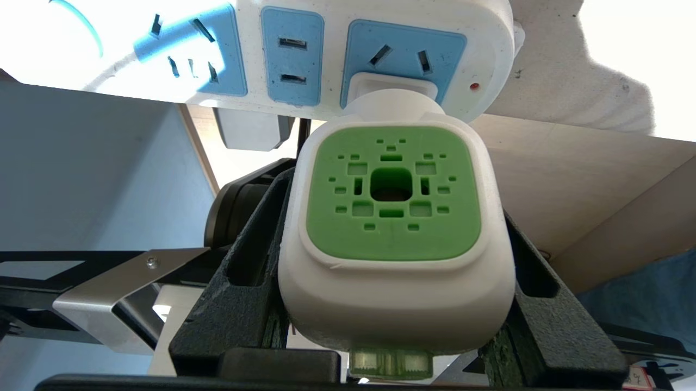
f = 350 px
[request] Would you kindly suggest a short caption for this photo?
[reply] Gripper at a plugged-in device
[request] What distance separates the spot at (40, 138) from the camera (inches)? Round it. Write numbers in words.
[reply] forty inches
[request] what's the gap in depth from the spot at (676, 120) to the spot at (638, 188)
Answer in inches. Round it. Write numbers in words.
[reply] forty-nine inches
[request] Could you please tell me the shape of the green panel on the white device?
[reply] A square with rounded corners
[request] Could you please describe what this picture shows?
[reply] A white device with a green patterned face is plugged into a white power strip with blue socket panels, with dark gripper parts on either side of it.
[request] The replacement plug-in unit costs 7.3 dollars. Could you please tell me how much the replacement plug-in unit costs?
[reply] 7.3 dollars
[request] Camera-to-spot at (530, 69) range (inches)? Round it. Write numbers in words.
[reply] six inches
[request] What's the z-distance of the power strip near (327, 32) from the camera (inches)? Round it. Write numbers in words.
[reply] five inches
